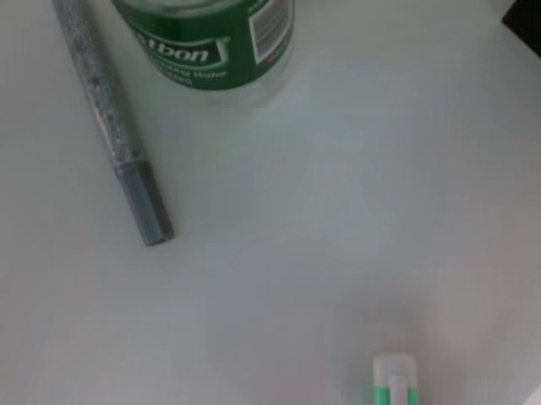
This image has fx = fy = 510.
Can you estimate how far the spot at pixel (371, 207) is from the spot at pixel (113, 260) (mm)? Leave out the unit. 104
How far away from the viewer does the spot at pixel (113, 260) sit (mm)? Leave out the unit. 202
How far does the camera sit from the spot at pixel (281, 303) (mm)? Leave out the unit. 198
